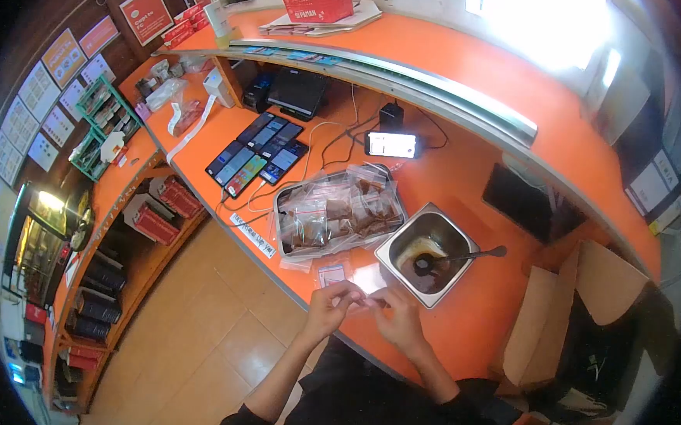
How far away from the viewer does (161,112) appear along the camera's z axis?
3.629 ft

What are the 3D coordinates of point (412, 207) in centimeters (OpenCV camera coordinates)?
(17.4, -1.3, 55.8)

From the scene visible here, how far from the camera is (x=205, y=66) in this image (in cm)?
113.3

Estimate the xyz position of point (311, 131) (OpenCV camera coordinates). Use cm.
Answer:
(-9.5, -26.5, 74.4)

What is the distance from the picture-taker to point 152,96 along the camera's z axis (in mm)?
1159

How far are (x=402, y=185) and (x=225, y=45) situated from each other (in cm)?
75.4

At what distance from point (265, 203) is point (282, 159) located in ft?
0.524

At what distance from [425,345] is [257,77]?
1.013 metres

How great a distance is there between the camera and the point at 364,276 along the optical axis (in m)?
0.526

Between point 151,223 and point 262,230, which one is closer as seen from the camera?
point 262,230

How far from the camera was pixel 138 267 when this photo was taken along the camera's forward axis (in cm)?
135.3

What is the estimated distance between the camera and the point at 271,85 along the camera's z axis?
80.4cm

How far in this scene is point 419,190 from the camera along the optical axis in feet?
1.947

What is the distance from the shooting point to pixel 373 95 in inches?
29.82

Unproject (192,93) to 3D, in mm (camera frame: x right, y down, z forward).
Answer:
(-1007, -820, 1251)

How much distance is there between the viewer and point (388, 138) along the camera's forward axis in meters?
0.639

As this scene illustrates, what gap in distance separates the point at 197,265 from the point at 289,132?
1345 millimetres

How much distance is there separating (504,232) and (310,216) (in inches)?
19.40

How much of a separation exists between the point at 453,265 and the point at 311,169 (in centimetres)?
46.6
